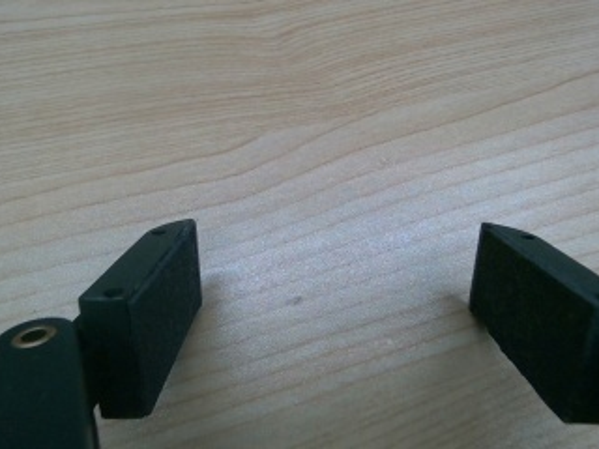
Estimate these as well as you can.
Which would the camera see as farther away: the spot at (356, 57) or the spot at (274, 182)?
The spot at (356, 57).

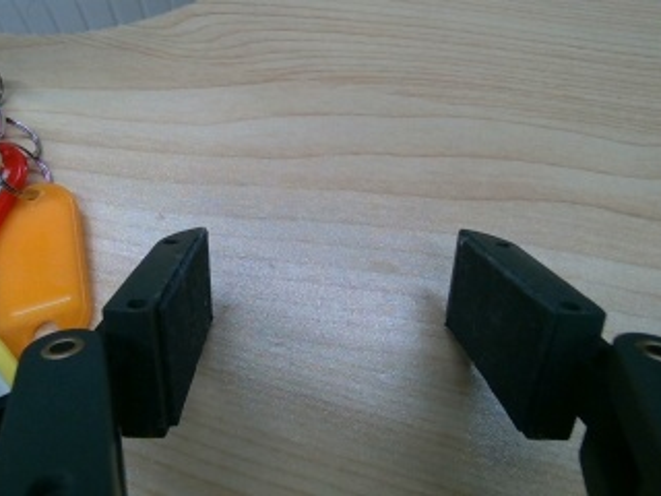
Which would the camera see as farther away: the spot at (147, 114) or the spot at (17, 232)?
The spot at (147, 114).

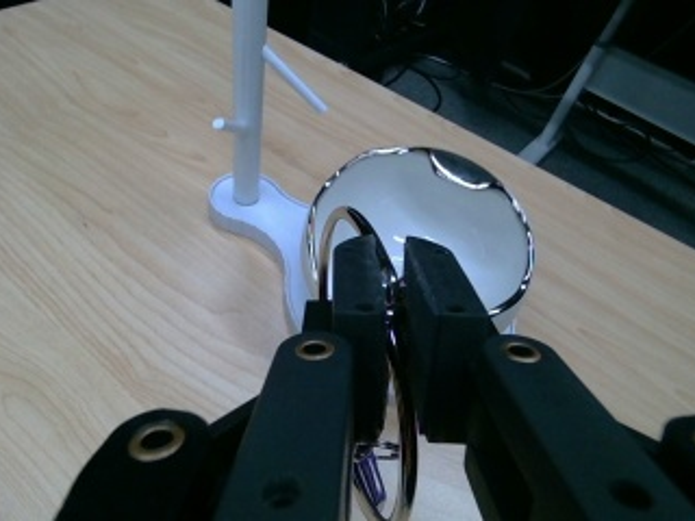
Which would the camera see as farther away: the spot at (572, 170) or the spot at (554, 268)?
The spot at (572, 170).

